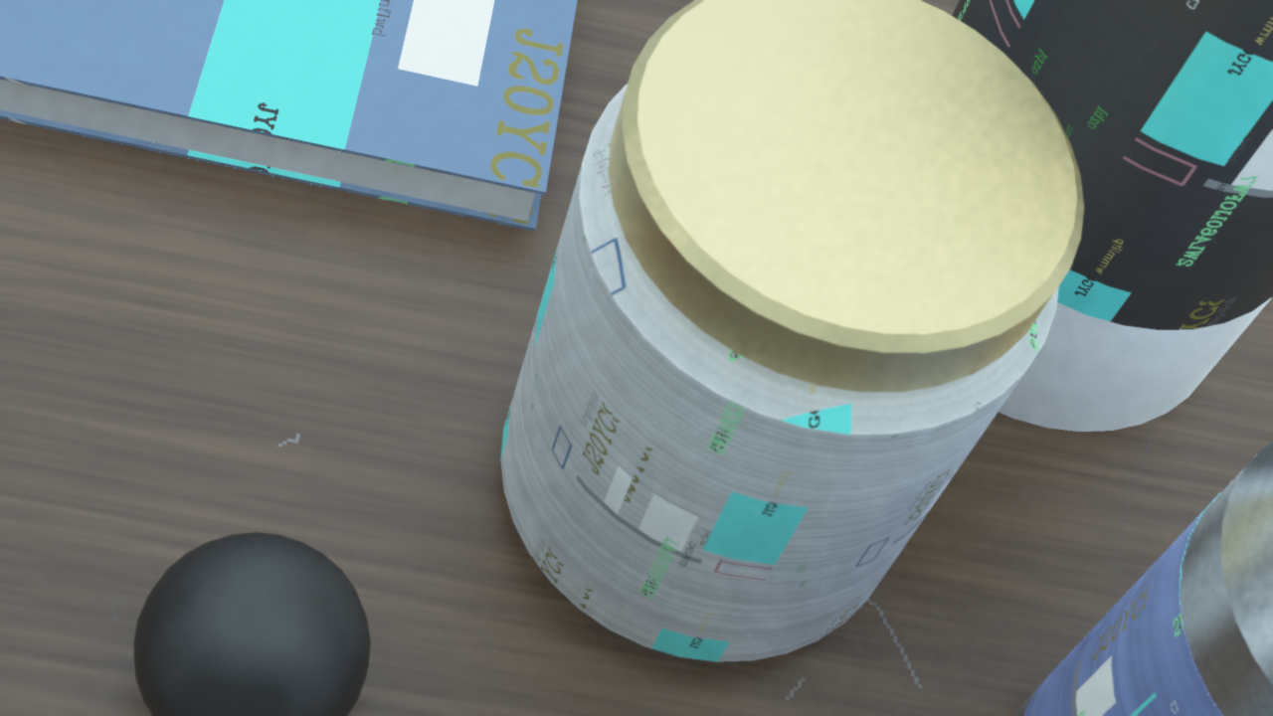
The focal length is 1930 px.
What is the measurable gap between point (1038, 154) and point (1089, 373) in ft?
0.34

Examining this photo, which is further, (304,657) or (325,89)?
(325,89)

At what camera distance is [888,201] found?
0.29 m

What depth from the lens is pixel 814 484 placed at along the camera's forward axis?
30.7 cm

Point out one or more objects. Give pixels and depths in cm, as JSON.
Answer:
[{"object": "jar", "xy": [782, 315], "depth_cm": 28.0}]

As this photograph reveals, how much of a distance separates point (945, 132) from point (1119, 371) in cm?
11.3

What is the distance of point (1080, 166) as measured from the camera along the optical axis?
0.36 m

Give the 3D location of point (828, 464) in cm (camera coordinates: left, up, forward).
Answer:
(-3.0, -1.7, 30.2)

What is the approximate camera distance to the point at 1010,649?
385 mm

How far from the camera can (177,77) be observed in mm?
402

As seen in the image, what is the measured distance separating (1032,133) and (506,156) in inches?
5.32

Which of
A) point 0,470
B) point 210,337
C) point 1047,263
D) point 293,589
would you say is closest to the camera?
point 1047,263

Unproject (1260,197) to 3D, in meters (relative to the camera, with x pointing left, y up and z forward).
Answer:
(-0.113, 0.029, 0.350)

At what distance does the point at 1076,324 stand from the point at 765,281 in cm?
12.7

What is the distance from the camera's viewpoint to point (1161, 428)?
0.42 meters

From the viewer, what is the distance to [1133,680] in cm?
31.0

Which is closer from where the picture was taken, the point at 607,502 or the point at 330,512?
the point at 607,502

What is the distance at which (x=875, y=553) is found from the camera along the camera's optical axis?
1.115ft
